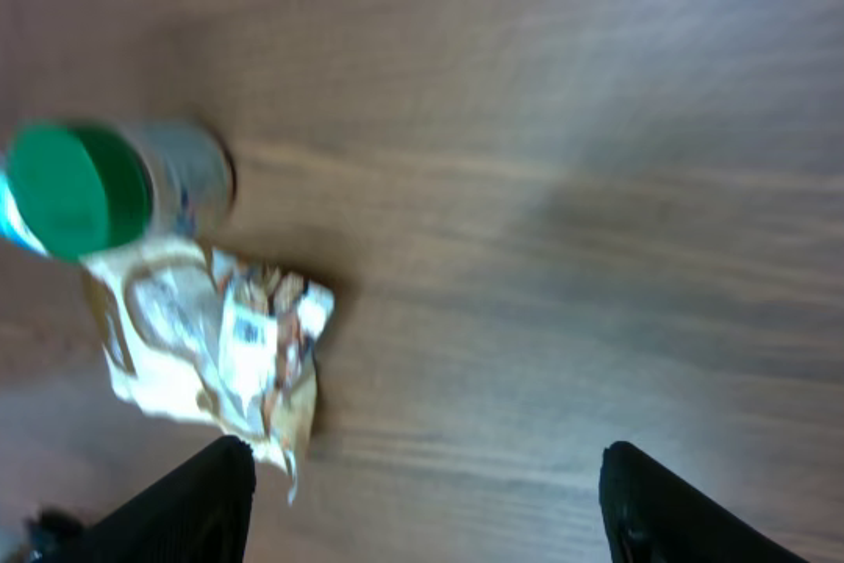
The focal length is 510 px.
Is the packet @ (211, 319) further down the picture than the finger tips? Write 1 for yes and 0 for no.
0
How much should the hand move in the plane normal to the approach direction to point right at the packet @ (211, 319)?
132 millimeters to the left and 72 millimeters down
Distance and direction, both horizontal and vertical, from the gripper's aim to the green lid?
165 millimeters to the left and 23 millimeters up
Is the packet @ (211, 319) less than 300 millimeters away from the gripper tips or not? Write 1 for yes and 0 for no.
1
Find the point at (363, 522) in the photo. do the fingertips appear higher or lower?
higher
